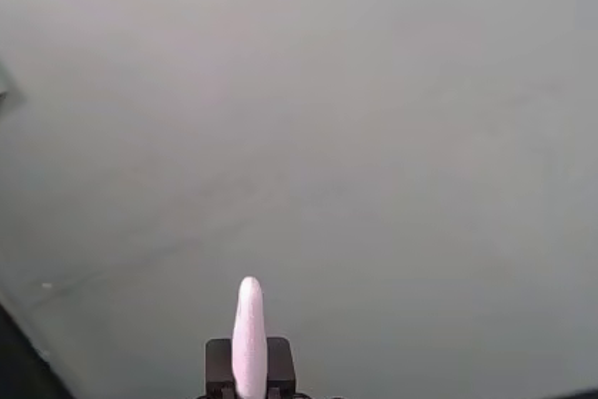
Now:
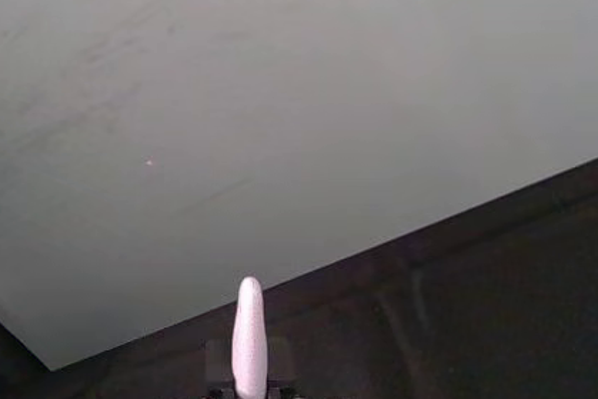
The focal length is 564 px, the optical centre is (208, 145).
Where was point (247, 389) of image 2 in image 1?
moved
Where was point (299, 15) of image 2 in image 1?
[403, 170]
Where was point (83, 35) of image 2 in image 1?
[204, 172]
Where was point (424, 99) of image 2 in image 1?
[524, 257]
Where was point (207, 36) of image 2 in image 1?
[316, 182]
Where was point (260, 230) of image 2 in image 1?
[353, 366]
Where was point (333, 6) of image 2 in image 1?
[436, 165]
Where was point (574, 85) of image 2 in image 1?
out of view
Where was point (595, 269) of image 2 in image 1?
out of view
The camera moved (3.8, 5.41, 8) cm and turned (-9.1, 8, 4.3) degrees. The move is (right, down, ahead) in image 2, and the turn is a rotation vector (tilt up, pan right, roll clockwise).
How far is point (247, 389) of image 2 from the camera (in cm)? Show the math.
Match in image 1: it moved, so can't triangulate
Depth ≈ 14.2 cm
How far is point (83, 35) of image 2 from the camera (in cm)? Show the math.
Match in image 1: (204, 172)
Lens distortion: small
With the camera's turn undone = (204, 172) rotated by (9.1, -8, -4.3) degrees = (123, 85)
Disparity in y = 85 - 35 = 50 px
Pixels from centre = 85 - 145 = -60 px
Depth = (focal length × move down - pixels from centre × move ahead) / disparity = (564 × 5.41 - (-60) × 8) / 50 = (3051.24 - (-480)) / 50 = 3531.24 / 50 = 70.6 cm
